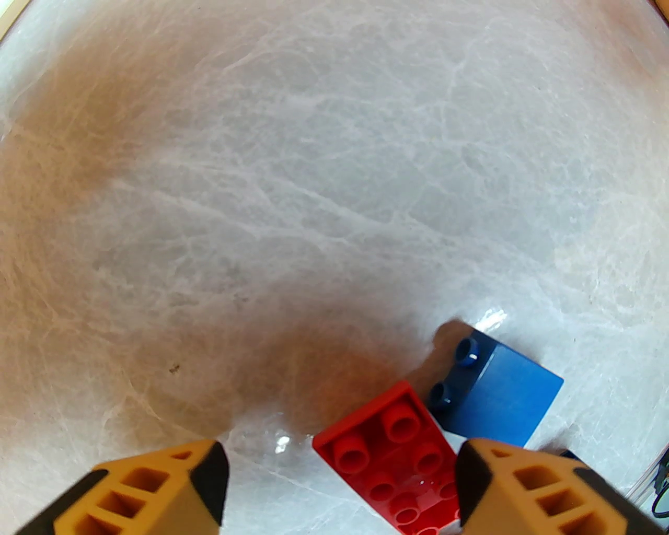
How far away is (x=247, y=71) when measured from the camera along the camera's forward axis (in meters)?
0.090

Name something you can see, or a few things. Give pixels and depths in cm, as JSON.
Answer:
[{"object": "blue brick", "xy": [496, 391], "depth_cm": 9.4}, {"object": "studs-up red brick", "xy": [398, 460], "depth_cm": 9.2}]

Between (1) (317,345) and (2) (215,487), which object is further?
(1) (317,345)

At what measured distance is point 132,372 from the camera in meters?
0.098

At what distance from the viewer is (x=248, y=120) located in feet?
0.302

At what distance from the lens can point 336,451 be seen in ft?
0.293

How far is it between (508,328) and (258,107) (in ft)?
0.353

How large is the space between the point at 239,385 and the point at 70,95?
121mm

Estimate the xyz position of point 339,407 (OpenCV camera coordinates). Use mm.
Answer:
(2, 40, 106)

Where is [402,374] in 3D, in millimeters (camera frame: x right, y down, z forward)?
(22, 30, 107)

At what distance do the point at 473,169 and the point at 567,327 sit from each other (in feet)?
0.238

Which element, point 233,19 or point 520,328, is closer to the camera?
point 233,19

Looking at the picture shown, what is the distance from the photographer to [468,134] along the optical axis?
99 millimetres

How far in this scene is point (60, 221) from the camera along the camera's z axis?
0.089 meters

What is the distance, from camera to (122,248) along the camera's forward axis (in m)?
0.093

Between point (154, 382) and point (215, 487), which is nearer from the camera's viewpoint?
point (215, 487)

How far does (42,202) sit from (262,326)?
0.305 ft

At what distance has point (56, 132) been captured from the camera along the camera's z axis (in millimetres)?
84
